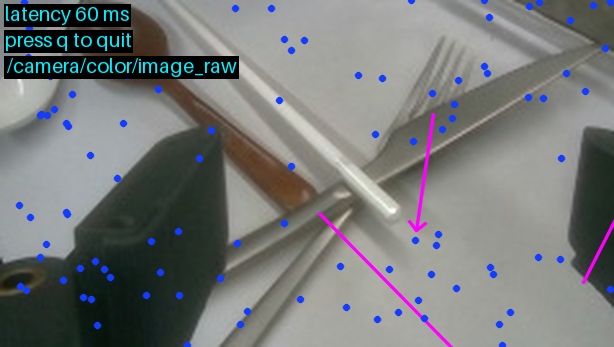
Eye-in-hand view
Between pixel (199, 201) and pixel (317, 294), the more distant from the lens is pixel (317, 294).
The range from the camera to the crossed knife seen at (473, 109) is 22.4cm.
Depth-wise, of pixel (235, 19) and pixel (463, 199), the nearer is pixel (463, 199).
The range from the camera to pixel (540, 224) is 21.3cm.
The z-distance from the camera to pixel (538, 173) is 22.2cm.
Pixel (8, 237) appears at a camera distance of 27.6cm.
